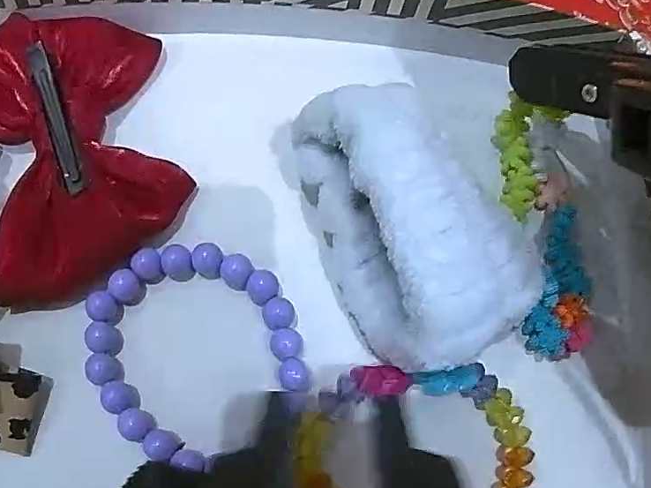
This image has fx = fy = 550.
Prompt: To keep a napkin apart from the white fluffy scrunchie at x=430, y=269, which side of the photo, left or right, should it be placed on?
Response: left

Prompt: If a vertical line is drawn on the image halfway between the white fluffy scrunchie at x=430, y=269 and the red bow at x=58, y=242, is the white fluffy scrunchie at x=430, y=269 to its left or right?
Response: right

